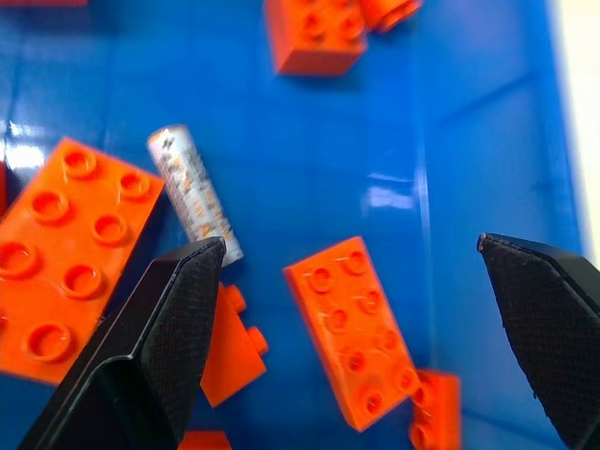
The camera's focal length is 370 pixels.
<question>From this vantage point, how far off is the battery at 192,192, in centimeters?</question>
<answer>11.5 centimeters</answer>
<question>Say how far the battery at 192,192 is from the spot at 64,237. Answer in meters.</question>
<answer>0.037 meters</answer>
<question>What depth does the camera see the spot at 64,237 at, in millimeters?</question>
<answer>92 millimeters</answer>
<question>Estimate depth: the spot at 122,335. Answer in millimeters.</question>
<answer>60 millimeters</answer>
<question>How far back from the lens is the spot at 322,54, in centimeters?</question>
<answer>14.2 centimeters</answer>
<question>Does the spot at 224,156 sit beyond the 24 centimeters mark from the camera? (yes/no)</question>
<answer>no</answer>
